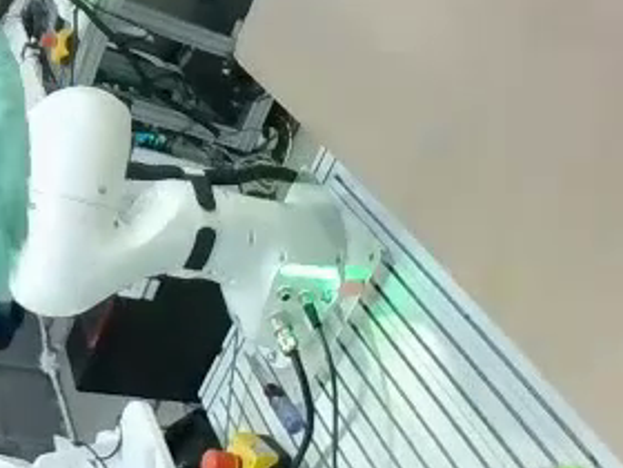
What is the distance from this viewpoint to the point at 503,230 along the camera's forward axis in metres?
0.60

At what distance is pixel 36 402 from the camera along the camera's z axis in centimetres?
385.1

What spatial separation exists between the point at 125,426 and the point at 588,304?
0.85 metres

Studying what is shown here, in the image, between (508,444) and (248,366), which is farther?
(248,366)

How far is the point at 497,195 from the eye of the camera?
0.62 m

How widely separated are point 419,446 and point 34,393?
350.8cm

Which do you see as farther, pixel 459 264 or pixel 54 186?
pixel 54 186

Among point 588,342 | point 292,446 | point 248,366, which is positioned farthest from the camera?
point 248,366

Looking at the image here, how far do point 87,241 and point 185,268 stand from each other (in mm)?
141

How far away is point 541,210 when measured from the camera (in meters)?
0.58

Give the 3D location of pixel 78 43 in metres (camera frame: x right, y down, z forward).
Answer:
(-0.636, -0.531, 2.099)

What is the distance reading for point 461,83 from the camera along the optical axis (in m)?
0.68

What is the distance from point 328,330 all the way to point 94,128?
0.37 metres

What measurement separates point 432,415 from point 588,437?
0.20m

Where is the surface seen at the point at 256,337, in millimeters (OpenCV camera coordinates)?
(-68, 130, 994)

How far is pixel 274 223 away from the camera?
37.32 inches

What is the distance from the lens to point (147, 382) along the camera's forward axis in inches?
90.92

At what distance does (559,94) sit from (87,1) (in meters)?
1.79

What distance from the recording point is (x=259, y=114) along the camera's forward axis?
2.57 metres

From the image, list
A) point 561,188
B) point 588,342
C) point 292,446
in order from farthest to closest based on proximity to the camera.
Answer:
point 292,446 → point 561,188 → point 588,342

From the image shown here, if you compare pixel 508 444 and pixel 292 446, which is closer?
pixel 508 444

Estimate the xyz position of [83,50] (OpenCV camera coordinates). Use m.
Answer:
(-0.620, -0.509, 2.093)

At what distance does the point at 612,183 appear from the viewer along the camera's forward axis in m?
0.53
